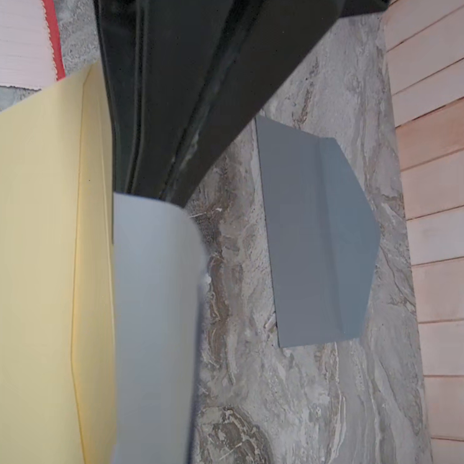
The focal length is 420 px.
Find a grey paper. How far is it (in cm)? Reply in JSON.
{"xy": [322, 227], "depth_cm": 46.6}
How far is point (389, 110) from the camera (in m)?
0.603
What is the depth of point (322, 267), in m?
0.455
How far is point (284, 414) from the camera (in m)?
0.389
